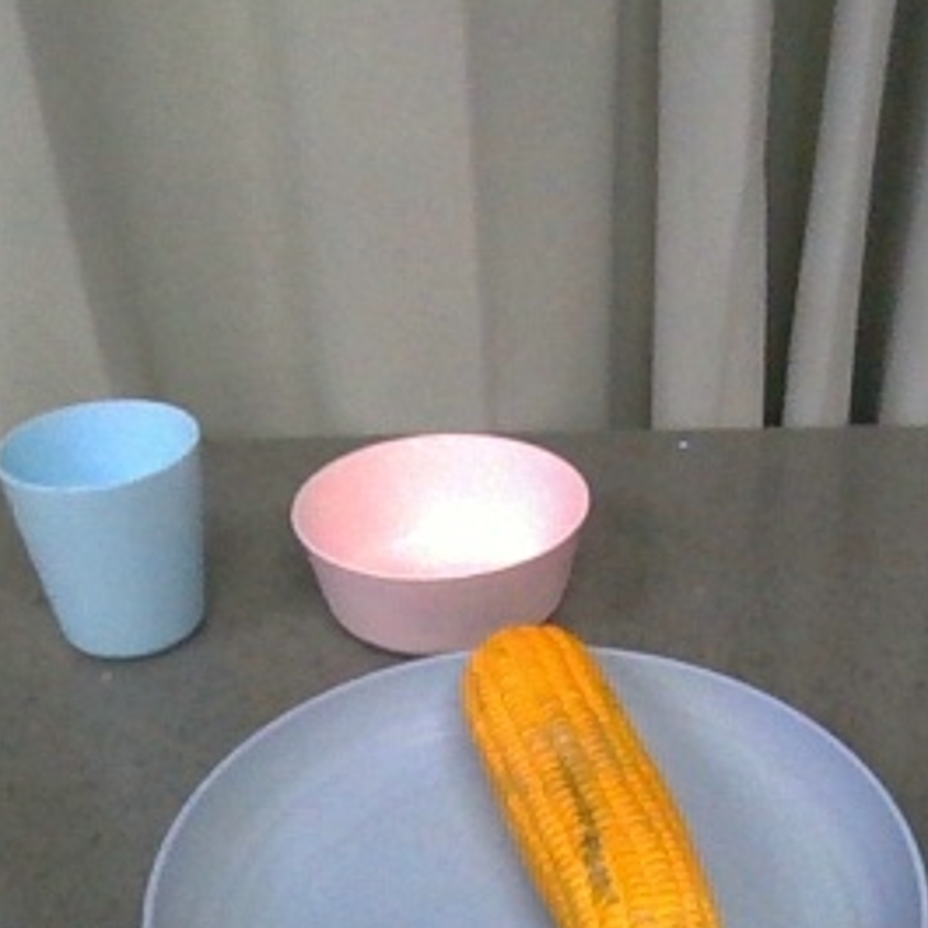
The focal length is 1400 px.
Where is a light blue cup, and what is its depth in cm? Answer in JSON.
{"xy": [106, 572], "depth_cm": 51.7}
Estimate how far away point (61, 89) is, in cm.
61.4
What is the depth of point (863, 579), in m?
0.588
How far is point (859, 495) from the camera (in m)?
0.653
